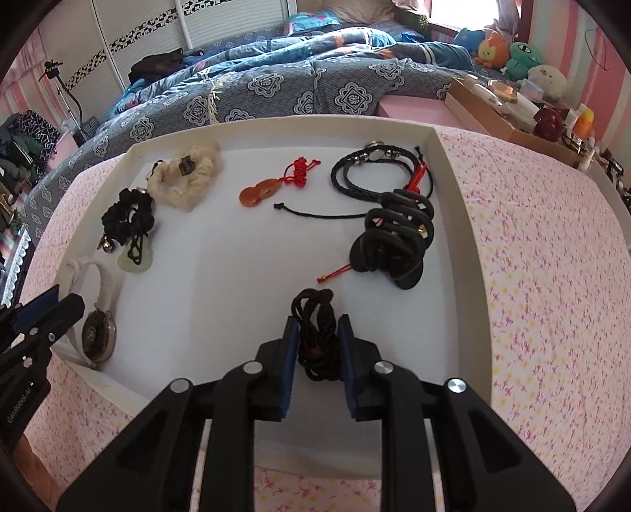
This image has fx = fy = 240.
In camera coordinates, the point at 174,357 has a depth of 0.13 m.
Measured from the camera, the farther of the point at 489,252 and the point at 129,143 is the point at 129,143.
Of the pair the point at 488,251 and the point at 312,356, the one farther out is the point at 488,251.
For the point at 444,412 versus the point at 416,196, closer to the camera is the point at 444,412.
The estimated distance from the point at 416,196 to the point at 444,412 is 0.10 m.
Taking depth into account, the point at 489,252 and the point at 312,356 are 0.15 m apart.
